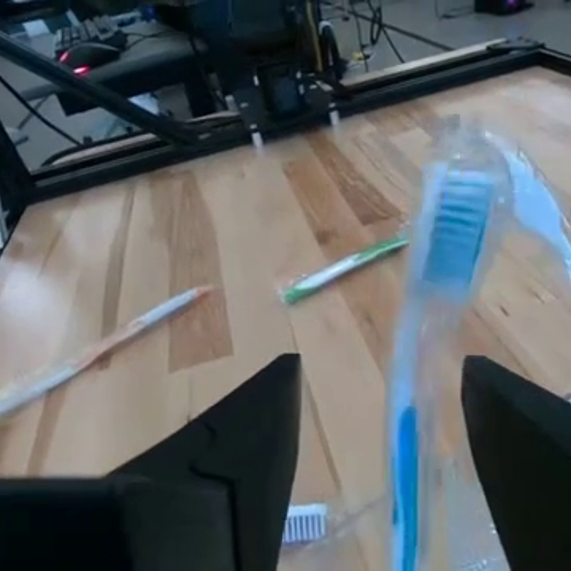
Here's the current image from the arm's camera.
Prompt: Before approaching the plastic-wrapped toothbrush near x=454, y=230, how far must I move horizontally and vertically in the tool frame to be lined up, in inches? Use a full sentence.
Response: The in-plane displacement from the gripper axis to the plastic-wrapped toothbrush near x=454, y=230 amounts to 0.6 inches right and 1.1 inches up.

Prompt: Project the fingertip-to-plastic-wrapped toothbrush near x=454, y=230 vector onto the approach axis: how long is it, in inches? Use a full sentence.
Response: Projected onto the approach axis, the distance from the fingertips to the plastic-wrapped toothbrush near x=454, y=230 comes to 0.5 inches.

